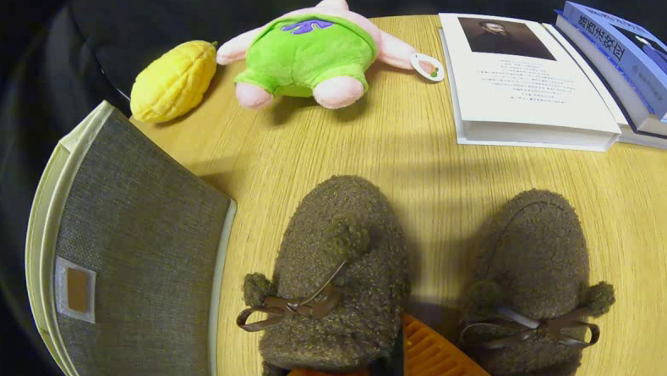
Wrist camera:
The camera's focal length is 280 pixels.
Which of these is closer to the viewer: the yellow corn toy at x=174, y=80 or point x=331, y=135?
Pretty sure it's point x=331, y=135.

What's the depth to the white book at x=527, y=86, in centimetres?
Close to 20.5 centimetres.

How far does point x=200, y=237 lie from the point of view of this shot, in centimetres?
Its depth is about 22.1 centimetres.

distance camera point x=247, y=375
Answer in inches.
About 7.3 inches.

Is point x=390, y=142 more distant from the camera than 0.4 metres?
no

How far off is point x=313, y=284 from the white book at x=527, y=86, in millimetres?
Around 269 millimetres, point to point.

